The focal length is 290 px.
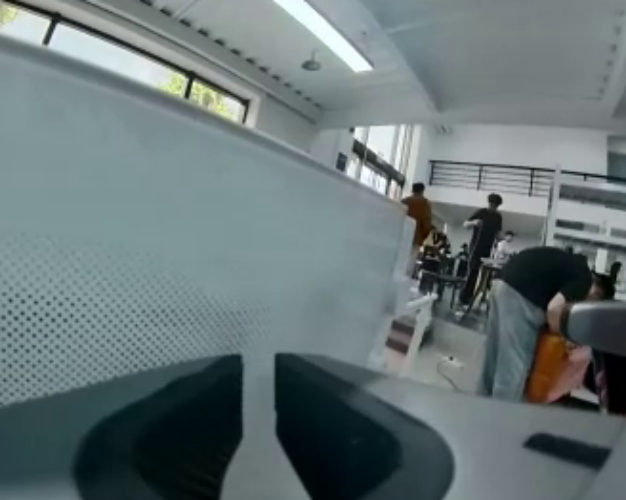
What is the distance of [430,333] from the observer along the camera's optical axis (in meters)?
3.303

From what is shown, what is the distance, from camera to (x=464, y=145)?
4.721 m

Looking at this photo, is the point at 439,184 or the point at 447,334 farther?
the point at 439,184

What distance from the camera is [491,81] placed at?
266.0 centimetres

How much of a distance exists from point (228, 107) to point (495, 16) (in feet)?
10.190

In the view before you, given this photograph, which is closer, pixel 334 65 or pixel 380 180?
pixel 334 65

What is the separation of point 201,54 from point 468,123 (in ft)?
10.749

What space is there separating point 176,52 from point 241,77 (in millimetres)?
892

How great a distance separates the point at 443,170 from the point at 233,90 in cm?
376.3

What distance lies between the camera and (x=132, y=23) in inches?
78.07

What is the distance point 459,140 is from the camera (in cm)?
474.6

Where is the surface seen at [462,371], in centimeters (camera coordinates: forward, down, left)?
(259.9, 114.9, -143.4)

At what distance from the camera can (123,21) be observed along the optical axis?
190.4 centimetres

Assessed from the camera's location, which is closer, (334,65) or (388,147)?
(334,65)

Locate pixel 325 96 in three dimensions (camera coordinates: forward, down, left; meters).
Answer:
(3.856, -2.216, -0.240)

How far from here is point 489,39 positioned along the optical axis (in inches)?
79.54

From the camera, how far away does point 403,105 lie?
11.560ft

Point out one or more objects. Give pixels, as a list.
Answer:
- perforated door panel [25, 228]
